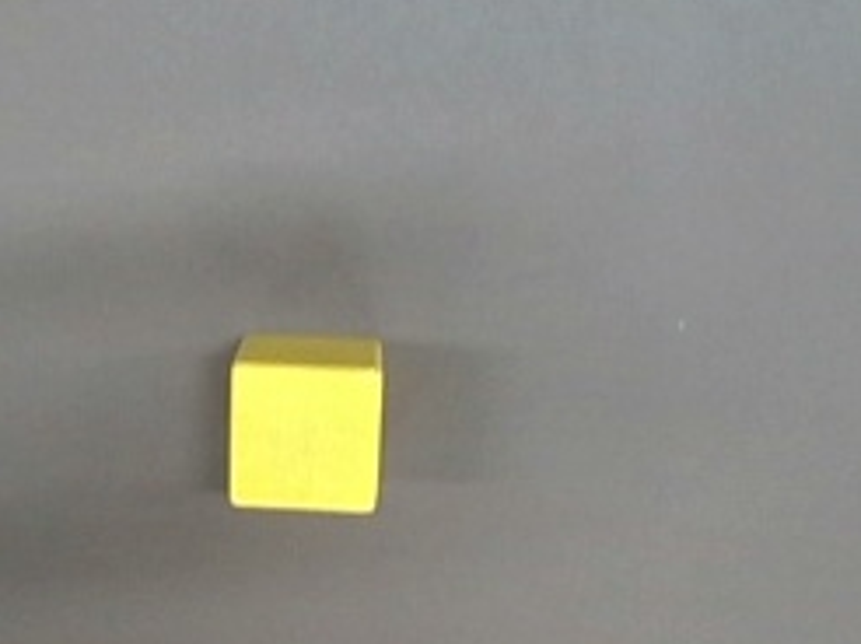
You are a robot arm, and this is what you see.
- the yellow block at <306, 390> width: 4.9 centimetres
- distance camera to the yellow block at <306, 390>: 44.7 centimetres
